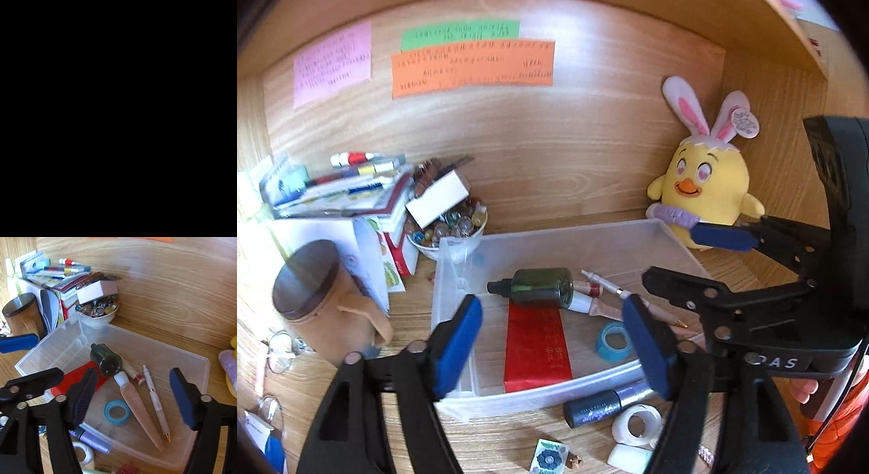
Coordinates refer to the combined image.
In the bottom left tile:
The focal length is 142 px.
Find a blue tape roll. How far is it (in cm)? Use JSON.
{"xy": [117, 412], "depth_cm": 19.6}
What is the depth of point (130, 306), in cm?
35.9
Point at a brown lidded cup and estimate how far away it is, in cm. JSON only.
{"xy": [23, 314], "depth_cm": 22.5}
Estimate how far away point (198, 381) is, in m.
0.190
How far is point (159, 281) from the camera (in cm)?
28.9
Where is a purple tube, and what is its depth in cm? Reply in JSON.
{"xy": [92, 440], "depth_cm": 14.8}
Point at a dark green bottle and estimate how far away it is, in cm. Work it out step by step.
Position in the image: (107, 360)
Edge pixels: (96, 365), (113, 351)
Span in the image = sqrt((113 - 96)^2 + (365 - 351)^2) = 22 px
Actual span ≈ 3.4 cm
Depth = focal length * actual span / span in the image = 142 * 3.4 / 22 = 21.9 cm
